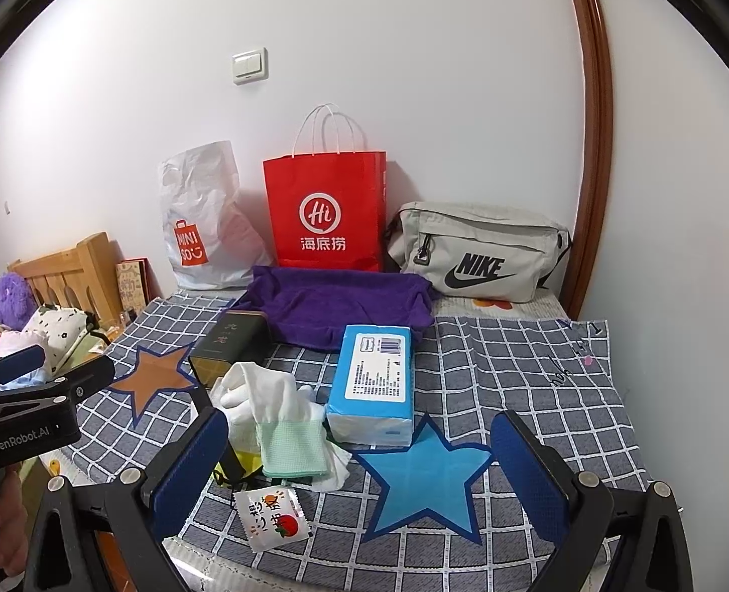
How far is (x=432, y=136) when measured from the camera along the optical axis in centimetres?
59.9

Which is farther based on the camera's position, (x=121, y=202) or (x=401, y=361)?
(x=121, y=202)

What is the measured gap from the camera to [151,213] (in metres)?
0.765

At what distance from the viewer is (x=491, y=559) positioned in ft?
0.609

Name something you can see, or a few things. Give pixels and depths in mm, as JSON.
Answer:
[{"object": "purple towel", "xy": [339, 302], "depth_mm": 583}, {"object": "pale green cloth", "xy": [291, 447], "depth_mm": 265}, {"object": "blue tissue pack", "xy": [374, 387], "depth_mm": 321}]

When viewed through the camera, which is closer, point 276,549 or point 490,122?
point 276,549

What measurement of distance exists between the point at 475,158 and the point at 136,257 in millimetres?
1059

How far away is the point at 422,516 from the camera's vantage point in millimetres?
232

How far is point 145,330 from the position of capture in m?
0.514

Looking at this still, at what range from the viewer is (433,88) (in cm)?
54.6

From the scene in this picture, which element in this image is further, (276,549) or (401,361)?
(401,361)

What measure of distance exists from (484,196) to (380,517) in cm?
64.9

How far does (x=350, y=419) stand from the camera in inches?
11.62

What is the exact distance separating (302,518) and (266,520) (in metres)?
0.035

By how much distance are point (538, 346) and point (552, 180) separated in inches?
16.20

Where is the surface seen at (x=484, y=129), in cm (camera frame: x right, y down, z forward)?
(26.1, -37.1, 57.1)

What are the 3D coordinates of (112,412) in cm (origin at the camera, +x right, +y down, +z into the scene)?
(-38.1, 16.6, 32.5)

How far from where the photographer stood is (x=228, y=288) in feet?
2.133
